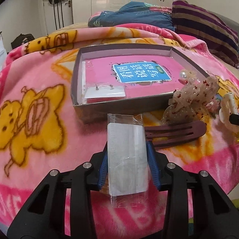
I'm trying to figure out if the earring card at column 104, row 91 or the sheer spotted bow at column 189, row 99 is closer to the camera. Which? the sheer spotted bow
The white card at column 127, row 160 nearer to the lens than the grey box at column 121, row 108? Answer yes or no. yes
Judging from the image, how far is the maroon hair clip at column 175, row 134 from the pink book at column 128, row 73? 15.8 cm
